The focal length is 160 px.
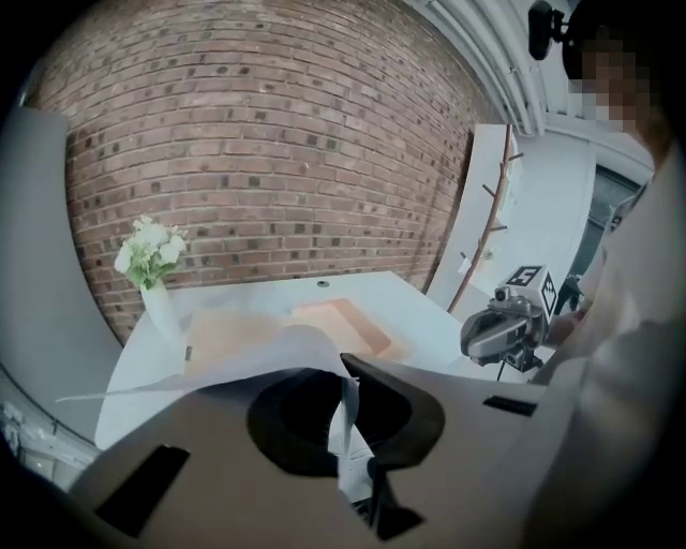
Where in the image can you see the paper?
[241, 355]

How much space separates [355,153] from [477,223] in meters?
0.937

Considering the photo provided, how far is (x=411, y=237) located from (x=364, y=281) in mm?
466

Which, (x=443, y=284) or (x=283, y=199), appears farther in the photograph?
(x=443, y=284)

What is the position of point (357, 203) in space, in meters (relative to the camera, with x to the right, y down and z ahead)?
(0.086, -0.334, 0.711)

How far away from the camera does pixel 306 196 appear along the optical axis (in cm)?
60.0

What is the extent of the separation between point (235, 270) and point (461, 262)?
1386 mm

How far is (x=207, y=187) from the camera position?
0.422 metres

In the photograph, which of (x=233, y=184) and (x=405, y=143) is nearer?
(x=233, y=184)

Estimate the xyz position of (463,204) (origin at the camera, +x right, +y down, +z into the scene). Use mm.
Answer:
(894, -509, 937)

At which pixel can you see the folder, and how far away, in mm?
(333, 320), 527 mm

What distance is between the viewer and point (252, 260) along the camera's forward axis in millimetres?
618

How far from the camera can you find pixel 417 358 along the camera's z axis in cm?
42.2

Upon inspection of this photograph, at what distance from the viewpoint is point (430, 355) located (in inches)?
17.11

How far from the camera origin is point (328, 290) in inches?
27.24

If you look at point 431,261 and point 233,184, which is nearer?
point 233,184

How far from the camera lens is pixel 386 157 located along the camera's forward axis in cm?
65.4

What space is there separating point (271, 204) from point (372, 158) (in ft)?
1.605

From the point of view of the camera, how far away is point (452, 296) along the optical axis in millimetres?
1085
